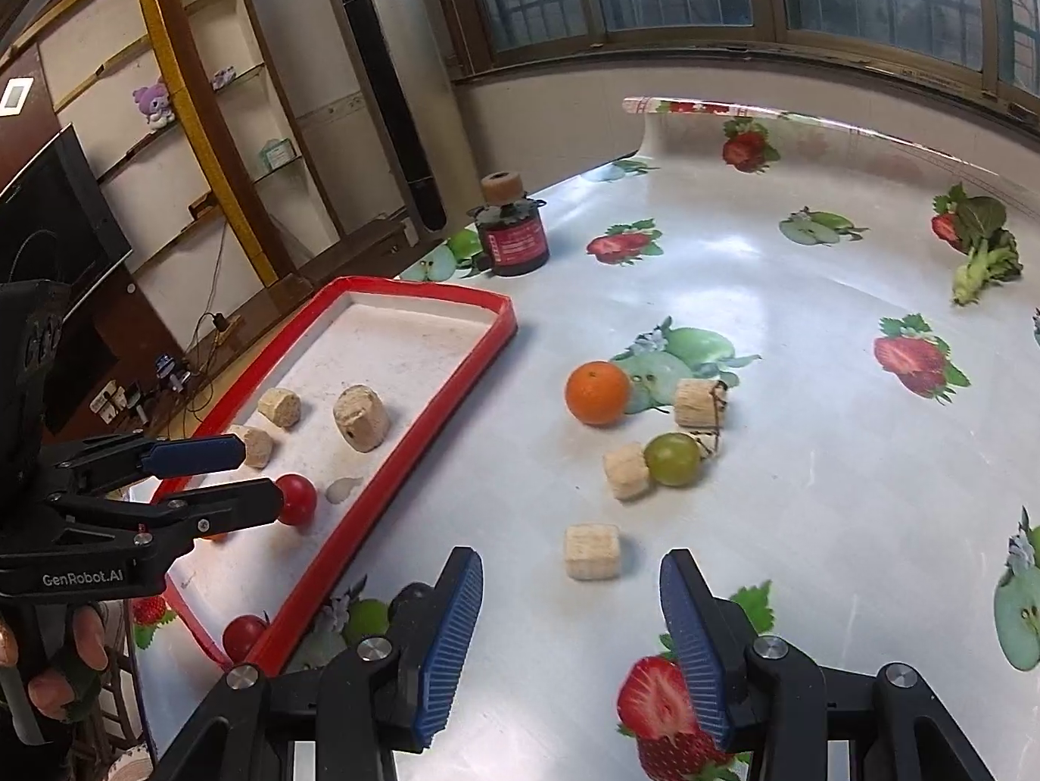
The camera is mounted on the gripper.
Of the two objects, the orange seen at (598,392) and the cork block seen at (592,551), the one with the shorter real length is the cork block.
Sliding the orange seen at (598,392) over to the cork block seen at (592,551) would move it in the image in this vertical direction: down.
